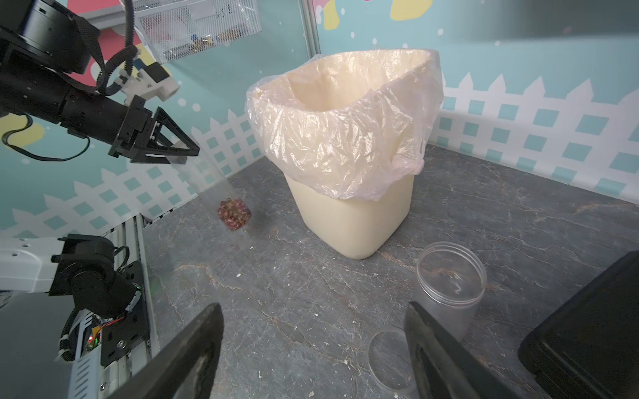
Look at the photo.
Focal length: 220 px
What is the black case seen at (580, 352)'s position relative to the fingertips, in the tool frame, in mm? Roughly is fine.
243 to the right, 126 down and 62 forward

